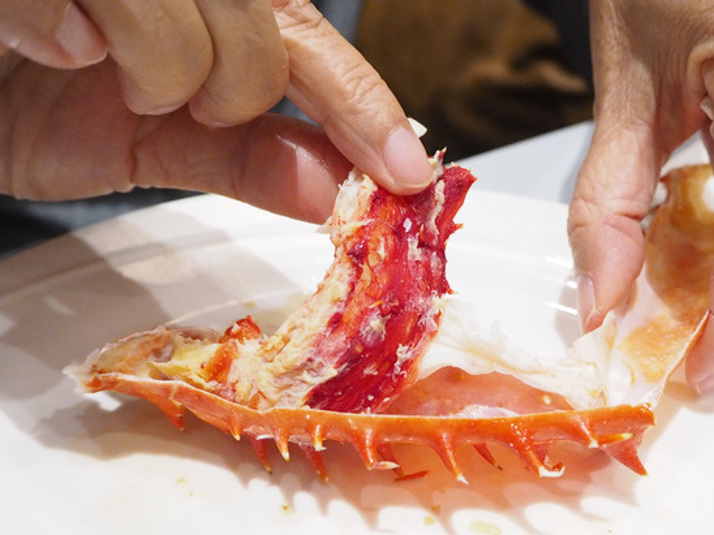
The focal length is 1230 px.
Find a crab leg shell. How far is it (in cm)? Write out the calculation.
Position in the image: (398, 427)
Opposite edges: (85, 384), (636, 443)
Size in pixels = √((636 - 85)² + (443 - 384)²) = 554 px
Actual size ≈ 12.0 cm
Distance from the camera = focal length × actual size / size in pixels = 1230 × 12.0 / 554 = 26.6 cm
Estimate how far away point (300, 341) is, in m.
0.264
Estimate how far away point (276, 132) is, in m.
0.301
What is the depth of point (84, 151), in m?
0.315
